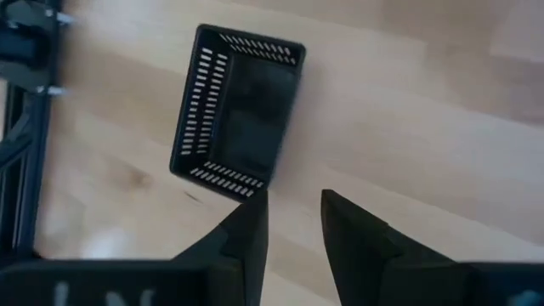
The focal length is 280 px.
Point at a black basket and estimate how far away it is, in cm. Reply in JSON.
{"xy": [246, 64], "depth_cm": 31.5}
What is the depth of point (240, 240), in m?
0.063
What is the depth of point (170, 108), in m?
0.360
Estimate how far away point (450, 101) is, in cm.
24.9
